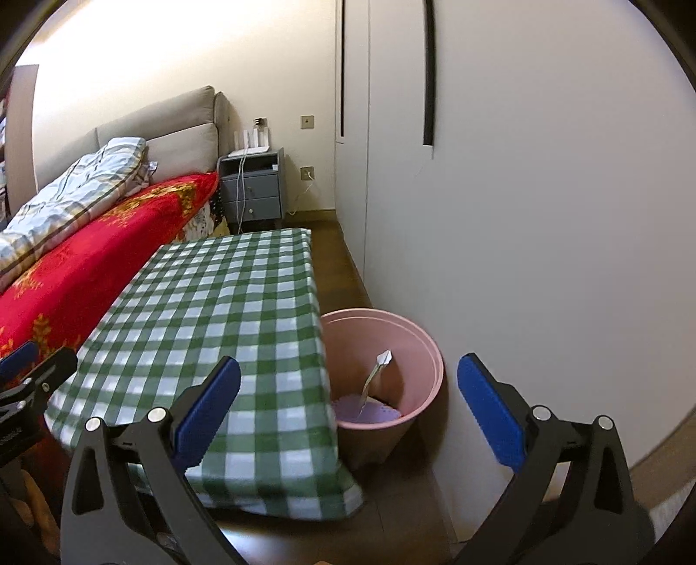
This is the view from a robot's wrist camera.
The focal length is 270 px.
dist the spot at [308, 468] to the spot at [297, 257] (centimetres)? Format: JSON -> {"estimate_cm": 47.0}
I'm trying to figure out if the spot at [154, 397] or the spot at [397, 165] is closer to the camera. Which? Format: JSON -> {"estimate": "spot at [154, 397]"}
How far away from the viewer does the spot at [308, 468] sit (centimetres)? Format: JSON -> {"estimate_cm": 22.3}
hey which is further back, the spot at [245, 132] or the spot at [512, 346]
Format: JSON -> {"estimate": "spot at [245, 132]"}
